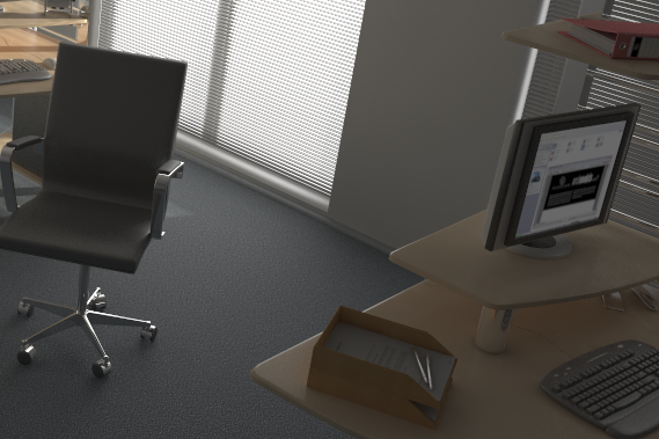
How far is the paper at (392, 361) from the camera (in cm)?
246.6
